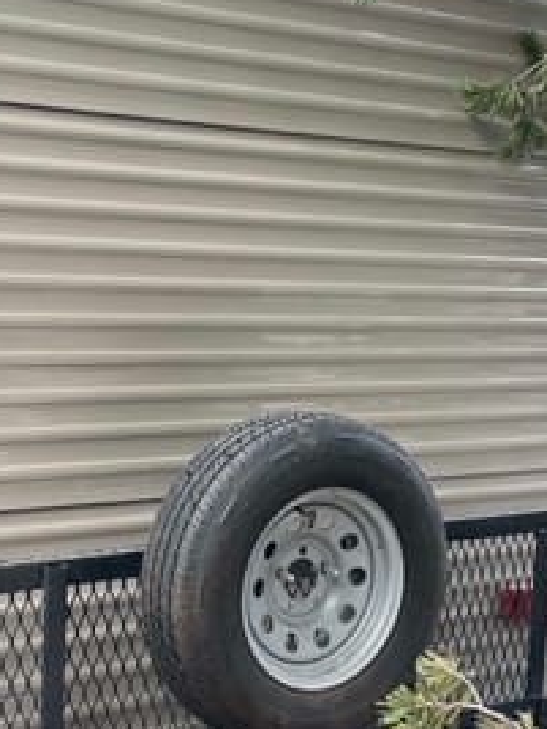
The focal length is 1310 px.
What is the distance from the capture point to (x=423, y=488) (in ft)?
10.7

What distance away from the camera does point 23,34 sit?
119 inches

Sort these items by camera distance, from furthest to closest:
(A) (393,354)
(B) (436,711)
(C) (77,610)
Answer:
(A) (393,354) > (C) (77,610) > (B) (436,711)

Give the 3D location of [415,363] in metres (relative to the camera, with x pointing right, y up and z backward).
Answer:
(0.40, 0.00, -3.81)

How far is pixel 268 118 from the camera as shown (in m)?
3.48

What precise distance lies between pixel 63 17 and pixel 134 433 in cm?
102

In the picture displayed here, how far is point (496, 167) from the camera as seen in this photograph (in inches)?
158

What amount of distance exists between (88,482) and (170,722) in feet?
2.08

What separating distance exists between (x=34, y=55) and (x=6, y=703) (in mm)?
1503

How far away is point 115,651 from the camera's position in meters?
3.08

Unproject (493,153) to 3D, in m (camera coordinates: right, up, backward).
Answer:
(0.65, 0.63, -4.00)

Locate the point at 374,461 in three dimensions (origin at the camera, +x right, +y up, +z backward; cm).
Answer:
(23, -23, -312)

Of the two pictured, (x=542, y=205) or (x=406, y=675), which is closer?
(x=406, y=675)

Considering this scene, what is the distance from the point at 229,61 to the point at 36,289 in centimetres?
83

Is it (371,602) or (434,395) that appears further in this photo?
(434,395)

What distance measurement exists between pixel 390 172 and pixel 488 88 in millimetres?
413

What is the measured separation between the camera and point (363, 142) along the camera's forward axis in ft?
12.1

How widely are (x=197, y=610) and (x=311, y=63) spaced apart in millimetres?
1555

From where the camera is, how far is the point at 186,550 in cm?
285

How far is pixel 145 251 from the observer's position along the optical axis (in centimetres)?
325

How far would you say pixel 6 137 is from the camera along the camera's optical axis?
2999 millimetres

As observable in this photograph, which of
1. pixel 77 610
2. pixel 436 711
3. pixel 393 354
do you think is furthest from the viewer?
pixel 393 354

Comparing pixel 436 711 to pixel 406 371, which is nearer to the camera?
pixel 436 711
